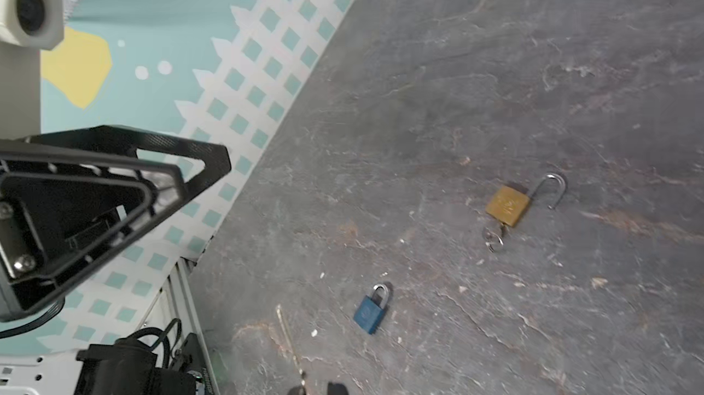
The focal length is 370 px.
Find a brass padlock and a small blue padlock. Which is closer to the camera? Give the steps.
Brass padlock: pixel (508, 205), depth ≈ 28.4 cm
Small blue padlock: pixel (369, 314), depth ≈ 33.8 cm
Compare the depths: 28.4 < 33.8
Closer: brass padlock
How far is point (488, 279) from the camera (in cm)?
28.2
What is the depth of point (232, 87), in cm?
68.1
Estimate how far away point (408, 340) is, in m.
0.31
